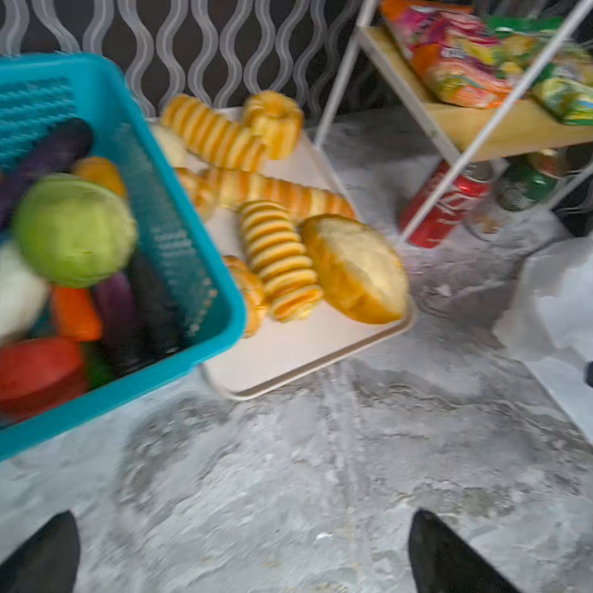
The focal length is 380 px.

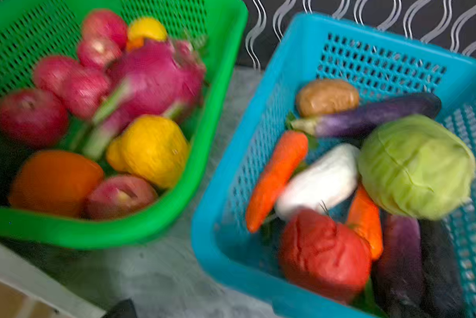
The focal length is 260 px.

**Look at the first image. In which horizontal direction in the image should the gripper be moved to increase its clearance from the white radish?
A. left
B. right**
B

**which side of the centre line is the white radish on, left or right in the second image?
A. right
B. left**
A

